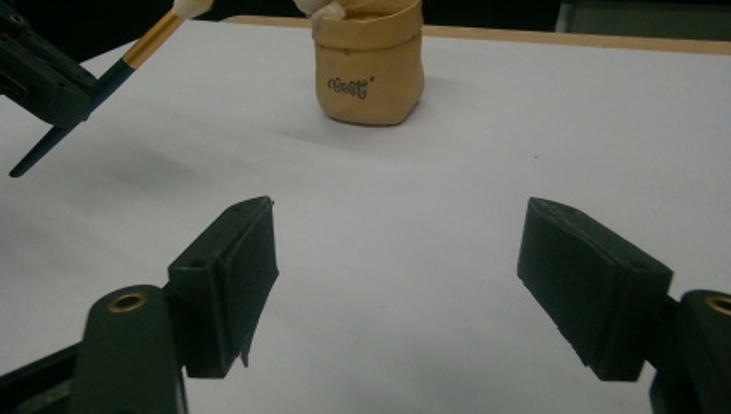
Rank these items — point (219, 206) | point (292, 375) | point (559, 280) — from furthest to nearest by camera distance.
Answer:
point (219, 206)
point (292, 375)
point (559, 280)

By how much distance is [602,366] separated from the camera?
0.244 ft

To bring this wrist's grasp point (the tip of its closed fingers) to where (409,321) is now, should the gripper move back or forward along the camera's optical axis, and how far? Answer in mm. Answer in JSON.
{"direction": "forward", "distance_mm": 48}

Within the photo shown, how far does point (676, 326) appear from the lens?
0.213ft

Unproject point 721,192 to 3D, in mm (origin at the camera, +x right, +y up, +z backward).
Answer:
(183, 7, -191)

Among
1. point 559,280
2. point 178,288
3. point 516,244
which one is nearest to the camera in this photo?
point 178,288

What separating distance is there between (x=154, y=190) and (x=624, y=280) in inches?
10.72

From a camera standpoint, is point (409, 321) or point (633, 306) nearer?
point (633, 306)

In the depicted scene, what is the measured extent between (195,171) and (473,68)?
0.830 ft

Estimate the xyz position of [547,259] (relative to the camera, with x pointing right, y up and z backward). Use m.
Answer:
(0.044, -0.013, -0.090)

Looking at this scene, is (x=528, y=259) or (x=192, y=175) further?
(x=192, y=175)

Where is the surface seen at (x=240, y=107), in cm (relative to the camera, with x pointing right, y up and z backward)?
(-11.3, 9.0, -34.0)

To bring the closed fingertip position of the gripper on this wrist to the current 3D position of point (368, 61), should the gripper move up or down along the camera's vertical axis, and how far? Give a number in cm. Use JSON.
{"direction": "up", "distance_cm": 10.2}

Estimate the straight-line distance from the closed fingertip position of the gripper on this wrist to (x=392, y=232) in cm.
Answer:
8.9

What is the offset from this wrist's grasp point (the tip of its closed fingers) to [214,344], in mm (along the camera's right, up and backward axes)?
(-36, -18, 46)

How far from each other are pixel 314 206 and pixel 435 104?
139 mm

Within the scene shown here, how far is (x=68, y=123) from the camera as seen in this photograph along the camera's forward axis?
0.180 m

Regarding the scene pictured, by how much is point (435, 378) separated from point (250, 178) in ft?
0.574

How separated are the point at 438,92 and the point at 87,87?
0.241m

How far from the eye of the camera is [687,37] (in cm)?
123.7

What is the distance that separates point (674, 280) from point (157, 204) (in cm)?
28.3

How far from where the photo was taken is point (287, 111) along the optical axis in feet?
1.058

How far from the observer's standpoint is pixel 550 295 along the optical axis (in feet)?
0.292

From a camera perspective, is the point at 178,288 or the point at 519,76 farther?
the point at 519,76

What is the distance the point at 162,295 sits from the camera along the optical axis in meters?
0.063

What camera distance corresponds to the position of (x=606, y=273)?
0.072m

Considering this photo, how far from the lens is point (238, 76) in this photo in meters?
0.398
